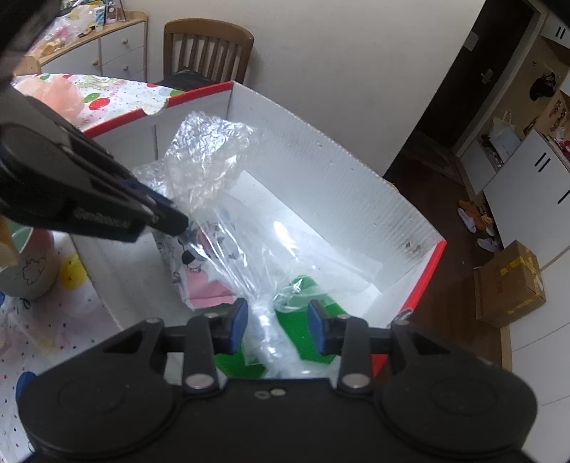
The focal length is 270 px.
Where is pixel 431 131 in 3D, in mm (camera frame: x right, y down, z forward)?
(1581, -1164, 2261)

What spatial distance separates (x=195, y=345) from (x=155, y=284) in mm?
162

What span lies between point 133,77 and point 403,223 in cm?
130.3

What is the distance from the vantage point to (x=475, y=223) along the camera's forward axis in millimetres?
1676

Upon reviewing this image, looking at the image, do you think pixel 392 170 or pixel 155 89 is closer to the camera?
pixel 155 89

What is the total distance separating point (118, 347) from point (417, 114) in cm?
118.5

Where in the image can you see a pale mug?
(28, 263)

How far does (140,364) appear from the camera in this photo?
0.205 feet

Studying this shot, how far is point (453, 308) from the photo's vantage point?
1.23 meters

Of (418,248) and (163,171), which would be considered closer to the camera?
(163,171)

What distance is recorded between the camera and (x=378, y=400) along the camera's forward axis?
54 millimetres

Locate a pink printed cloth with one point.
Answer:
[206, 285]

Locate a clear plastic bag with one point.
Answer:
(263, 270)

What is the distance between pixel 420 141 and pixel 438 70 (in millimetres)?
1734

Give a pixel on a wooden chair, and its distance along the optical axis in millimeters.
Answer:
(208, 49), 874 millimeters

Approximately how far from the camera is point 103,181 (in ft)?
0.34

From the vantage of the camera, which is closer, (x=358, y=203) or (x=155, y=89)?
(x=358, y=203)

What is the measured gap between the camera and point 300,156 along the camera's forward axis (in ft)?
0.84

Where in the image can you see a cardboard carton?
(509, 285)

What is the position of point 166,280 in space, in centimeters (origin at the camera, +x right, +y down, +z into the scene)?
(-10.1, 3.3, 22.2)

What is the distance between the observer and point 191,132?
0.640 feet

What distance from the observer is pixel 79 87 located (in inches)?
14.85
